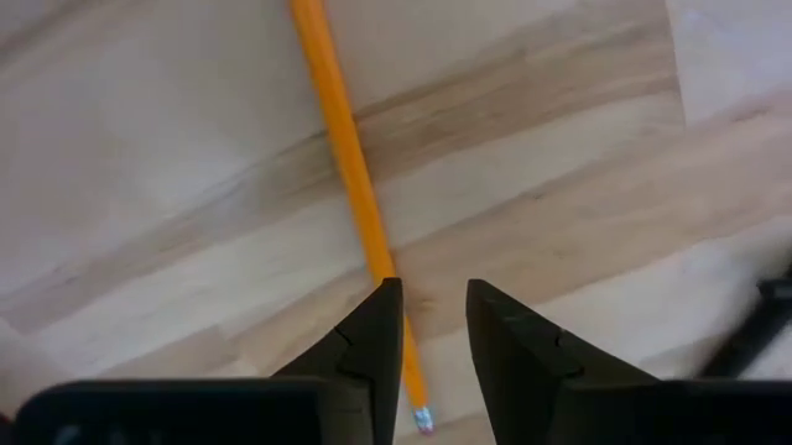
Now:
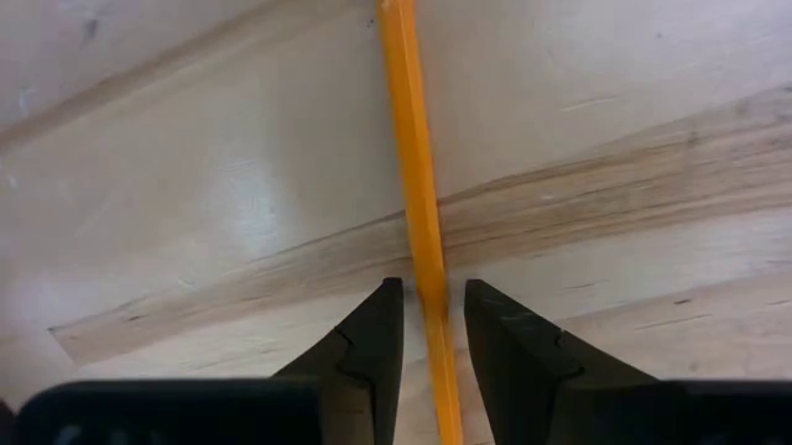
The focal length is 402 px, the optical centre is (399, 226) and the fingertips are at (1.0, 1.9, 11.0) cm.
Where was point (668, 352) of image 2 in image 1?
[536, 243]
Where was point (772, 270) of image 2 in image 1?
[600, 160]
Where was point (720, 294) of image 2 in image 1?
[567, 186]
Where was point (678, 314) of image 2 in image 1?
[536, 209]
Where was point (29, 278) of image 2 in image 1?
out of view
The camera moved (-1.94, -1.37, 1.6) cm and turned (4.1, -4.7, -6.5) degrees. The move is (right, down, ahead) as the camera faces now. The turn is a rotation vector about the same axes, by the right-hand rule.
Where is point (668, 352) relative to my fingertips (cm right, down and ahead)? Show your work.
Same point in image 1: (536, 243)
Lens distortion: small
With the camera's turn undone = (536, 243) rotated by (-4.1, 4.7, 6.5) degrees = (570, 291)
Parallax in x = 570 - 668 = -98 px
Pixels from centre = 570 - 399 = 171 px
Depth = (focal length · move right - pixels from centre · move ahead) / parallax = (402 · (-1.94) - 171 · 1.6) / (-98) = (-779.88 - 273.6) / (-98) = -1053.48 / (-98) = 10.7 cm
Right of the camera = (x - centre x) · depth / focal length = (668 - 399) · 10.7 / 402 = 7.2 cm
Down from the camera = (y - centre y) · depth / focal length = (352 - 226) · 10.7 / 402 = 3.4 cm
Offset = (right, down, depth) - fingertips = (7.2, 3.4, 10.7) - (1.0, 1.9, 11.0) = (6.2, 1.5, -0.3) cm
Between the fingers? no
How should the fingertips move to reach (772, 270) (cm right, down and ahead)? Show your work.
Same point in image 1: (600, 160)
Lens distortion: small
With the camera's turn undone = (600, 160) rotated by (-4.1, 4.7, 6.5) degrees = (646, 213)
Parallax in x = 646 - 772 = -126 px
Pixels from centre = 646 - 399 = 247 px
Depth = (focal length · move right - pixels from centre · move ahead) / parallax = (402 · (-1.94) - 247 · 1.6) / (-126) = (-779.88 - 395.2) / (-126) = -1175.08 / (-126) = 9.3 cm
Right of the camera = (x - centre x) · depth / focal length = (772 - 399) · 9.3 / 402 = 8.6 cm
Down from the camera = (y - centre y) · depth / focal length = (270 - 226) · 9.3 / 402 = 1.0 cm
Offset = (right, down, depth) - fingertips = (8.6, 1.0, 9.3) - (1.0, 1.9, 11.0) = (7.6, -0.9, -1.7) cm
Between the fingers? no
